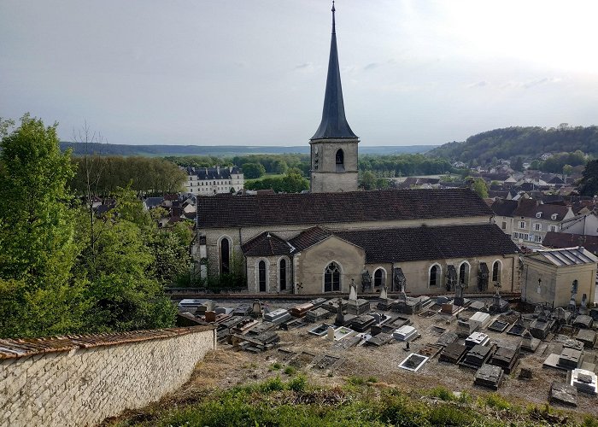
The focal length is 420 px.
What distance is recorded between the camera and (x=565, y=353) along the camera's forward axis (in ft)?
62.8

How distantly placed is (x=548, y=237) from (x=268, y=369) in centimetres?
5158

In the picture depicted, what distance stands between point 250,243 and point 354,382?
16603 mm

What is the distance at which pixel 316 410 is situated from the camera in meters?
10.9

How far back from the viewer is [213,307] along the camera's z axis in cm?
2564

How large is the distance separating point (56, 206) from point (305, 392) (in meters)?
12.2

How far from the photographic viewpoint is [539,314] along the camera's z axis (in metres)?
25.1

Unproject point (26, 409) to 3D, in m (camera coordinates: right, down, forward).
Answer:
(-4.80, 3.45, 7.46)

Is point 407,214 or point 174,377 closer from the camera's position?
point 174,377

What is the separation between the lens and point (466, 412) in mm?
11891

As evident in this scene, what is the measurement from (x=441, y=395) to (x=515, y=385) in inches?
198

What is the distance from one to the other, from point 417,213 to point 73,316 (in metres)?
26.2

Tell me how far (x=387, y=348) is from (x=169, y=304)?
417 inches

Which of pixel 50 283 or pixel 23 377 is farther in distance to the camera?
pixel 50 283

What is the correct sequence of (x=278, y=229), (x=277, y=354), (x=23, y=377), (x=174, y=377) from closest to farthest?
(x=23, y=377) < (x=174, y=377) < (x=277, y=354) < (x=278, y=229)

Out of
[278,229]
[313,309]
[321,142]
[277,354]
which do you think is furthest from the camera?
[321,142]

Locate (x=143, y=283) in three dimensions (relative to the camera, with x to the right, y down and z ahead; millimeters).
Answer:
(-7406, 3307, 20156)

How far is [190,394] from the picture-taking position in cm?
1263

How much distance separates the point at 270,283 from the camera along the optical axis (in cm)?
2992

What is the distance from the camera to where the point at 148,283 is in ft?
67.2

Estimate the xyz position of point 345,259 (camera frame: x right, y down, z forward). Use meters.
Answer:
(3.31, 3.25, 30.16)

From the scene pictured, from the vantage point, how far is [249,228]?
31.3 meters

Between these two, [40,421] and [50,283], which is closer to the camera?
[40,421]
